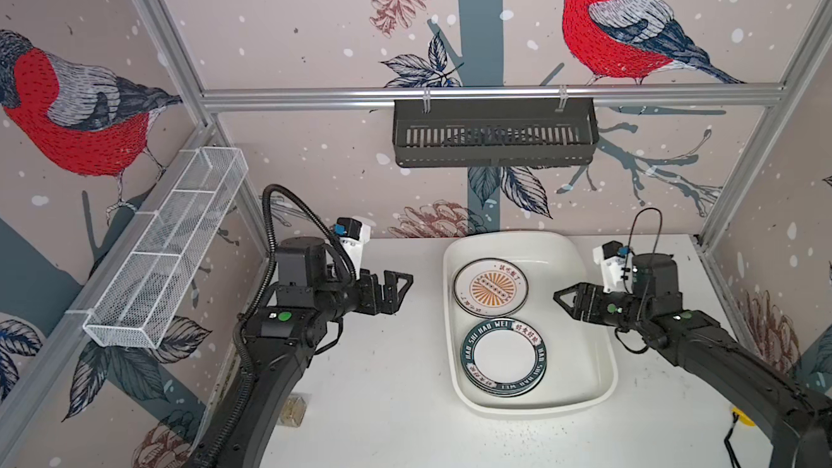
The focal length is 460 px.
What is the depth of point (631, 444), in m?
0.88
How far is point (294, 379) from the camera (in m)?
0.55
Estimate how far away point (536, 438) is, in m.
0.90
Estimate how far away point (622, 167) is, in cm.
111.6
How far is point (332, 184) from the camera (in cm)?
113.5
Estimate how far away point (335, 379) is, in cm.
99.4
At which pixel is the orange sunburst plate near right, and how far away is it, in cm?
(484, 287), 111.7 cm
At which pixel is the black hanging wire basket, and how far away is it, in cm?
(463, 141), 107.3 cm
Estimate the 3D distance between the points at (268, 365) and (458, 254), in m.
0.64
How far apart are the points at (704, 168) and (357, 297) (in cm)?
88.7
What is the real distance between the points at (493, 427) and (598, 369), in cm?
25.1
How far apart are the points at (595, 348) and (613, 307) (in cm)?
24.0
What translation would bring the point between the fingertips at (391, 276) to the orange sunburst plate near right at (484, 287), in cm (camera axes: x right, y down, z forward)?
17.7, 2.3, 31.5
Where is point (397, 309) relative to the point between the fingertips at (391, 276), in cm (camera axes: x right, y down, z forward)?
2.2, 5.3, -7.4
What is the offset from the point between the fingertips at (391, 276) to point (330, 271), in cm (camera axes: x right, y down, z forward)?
-8.6, -0.7, -6.9
